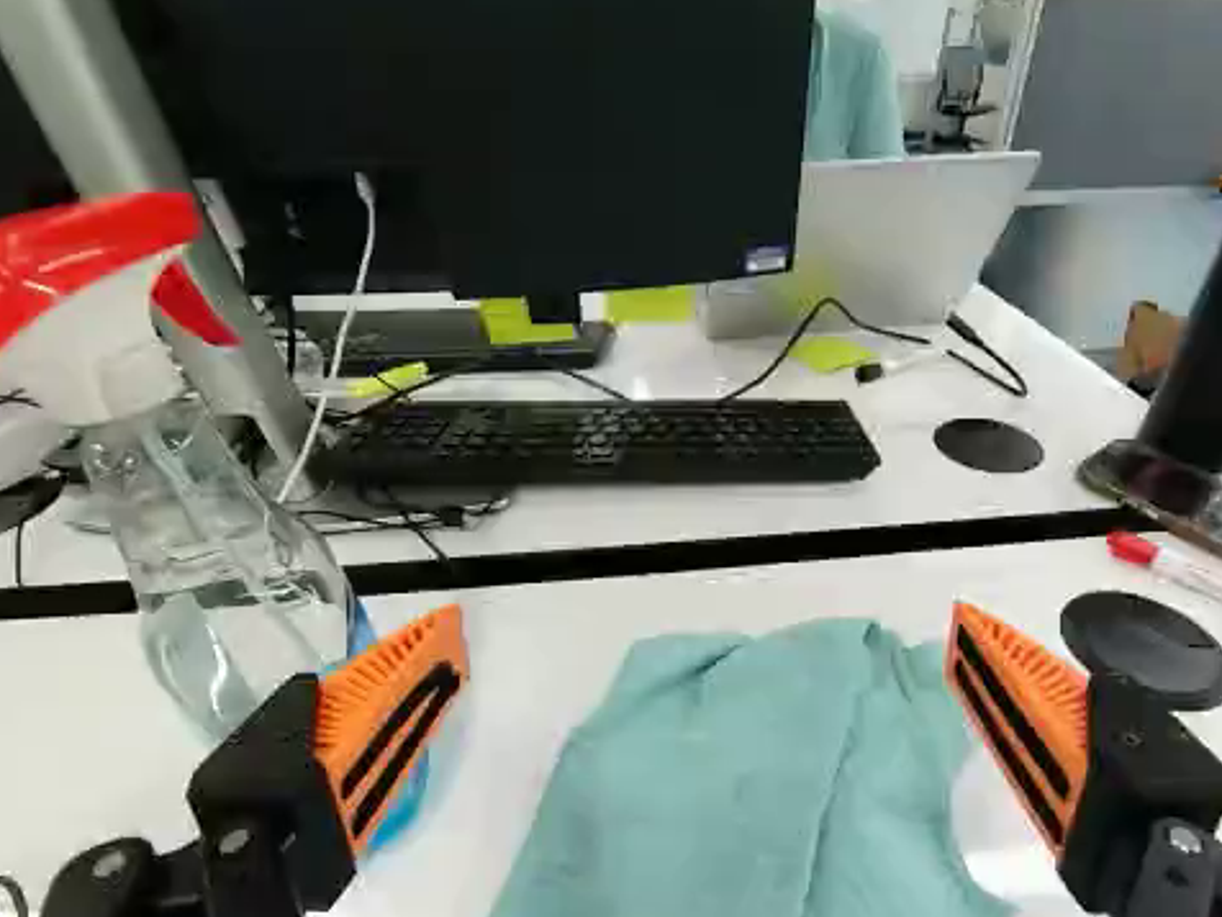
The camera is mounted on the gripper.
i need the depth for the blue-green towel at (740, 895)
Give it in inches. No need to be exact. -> 9in
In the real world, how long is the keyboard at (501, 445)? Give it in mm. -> 430mm
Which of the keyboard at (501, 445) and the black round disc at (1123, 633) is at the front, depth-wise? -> the black round disc
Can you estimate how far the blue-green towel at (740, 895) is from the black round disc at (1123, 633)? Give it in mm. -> 284mm
